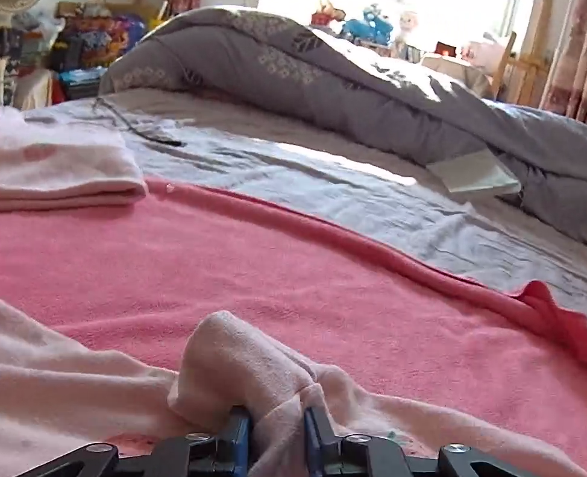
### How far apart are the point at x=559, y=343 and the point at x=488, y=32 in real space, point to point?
Approx. 249.6 cm.

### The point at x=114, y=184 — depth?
Approx. 35.0 cm.

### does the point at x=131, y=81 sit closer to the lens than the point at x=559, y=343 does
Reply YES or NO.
NO.

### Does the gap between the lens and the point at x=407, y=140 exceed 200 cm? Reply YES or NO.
NO.

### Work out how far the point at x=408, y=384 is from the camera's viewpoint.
Approx. 23.4 cm.

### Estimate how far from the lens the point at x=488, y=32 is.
Approx. 226.2 cm.

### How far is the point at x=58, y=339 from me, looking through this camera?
Approx. 17.6 cm.

